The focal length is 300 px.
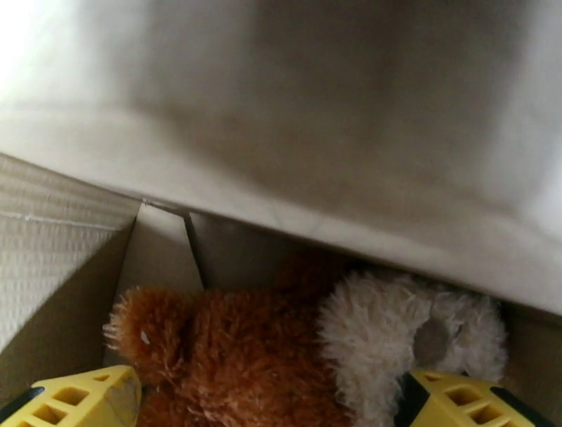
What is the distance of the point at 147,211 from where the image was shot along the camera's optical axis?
18.5 cm

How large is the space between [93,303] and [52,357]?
0.048m

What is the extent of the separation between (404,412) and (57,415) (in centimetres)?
10.9

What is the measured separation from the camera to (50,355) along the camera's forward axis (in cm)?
11.7

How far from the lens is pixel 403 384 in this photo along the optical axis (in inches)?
3.23

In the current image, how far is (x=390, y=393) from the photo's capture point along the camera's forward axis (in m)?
0.084

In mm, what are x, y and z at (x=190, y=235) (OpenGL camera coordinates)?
(-51, 0, -182)

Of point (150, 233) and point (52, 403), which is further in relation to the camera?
point (150, 233)

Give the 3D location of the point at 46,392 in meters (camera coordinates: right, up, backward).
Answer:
(-0.069, -0.048, -0.059)

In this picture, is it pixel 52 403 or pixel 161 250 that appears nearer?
pixel 52 403

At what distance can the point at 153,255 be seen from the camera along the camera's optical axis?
0.183 metres

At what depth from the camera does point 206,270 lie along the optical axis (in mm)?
180

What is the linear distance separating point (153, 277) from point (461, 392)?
0.180m

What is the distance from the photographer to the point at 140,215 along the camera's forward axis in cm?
18.5

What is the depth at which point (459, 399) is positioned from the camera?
0.068 m

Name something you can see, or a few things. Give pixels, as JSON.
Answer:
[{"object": "inner wall", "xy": [282, 127]}]

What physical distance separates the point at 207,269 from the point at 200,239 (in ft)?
0.062
